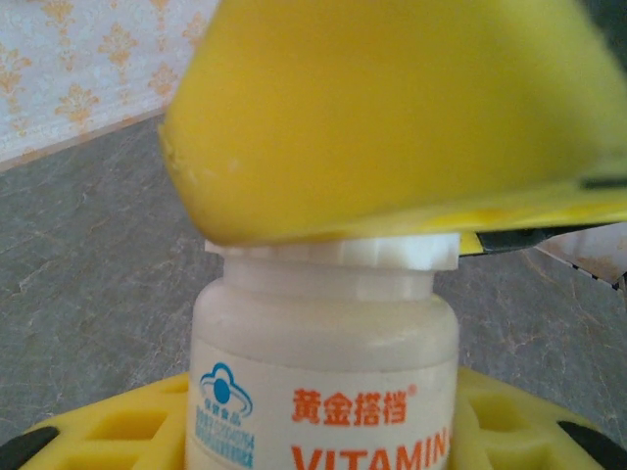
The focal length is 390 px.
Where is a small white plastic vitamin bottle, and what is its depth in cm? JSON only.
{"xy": [323, 369], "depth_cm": 5.0}
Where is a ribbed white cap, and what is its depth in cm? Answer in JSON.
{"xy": [421, 252], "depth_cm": 5.6}
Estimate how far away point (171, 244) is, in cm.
40.7
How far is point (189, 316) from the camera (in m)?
0.352
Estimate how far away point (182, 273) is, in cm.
38.3
